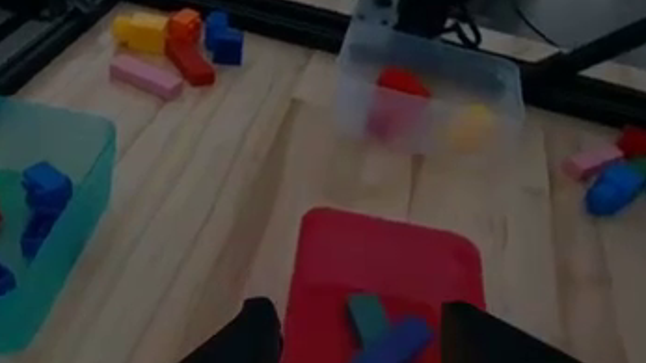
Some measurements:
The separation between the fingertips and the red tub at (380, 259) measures 33.7 cm.
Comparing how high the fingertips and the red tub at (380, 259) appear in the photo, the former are lower.
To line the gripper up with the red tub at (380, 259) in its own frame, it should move 4.0 cm to the right and 11.9 cm down.
